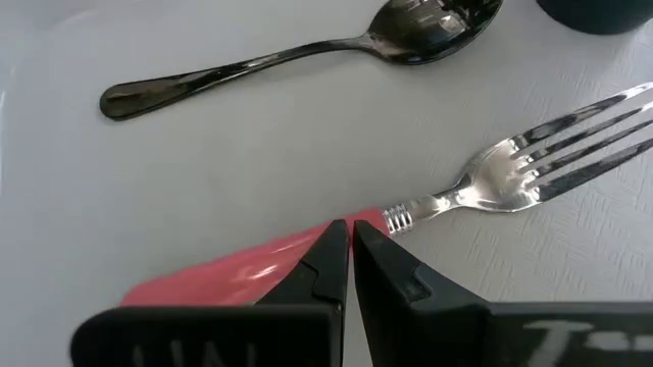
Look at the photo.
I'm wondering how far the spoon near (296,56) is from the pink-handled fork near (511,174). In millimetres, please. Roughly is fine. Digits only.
109
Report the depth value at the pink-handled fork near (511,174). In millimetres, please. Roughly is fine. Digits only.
136
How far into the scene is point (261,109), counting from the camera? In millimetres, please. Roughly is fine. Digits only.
152
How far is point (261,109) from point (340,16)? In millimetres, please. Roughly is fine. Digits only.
66
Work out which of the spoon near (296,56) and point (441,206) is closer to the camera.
point (441,206)
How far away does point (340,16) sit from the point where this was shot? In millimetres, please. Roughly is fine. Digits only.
170
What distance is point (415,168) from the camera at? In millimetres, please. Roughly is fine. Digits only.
141
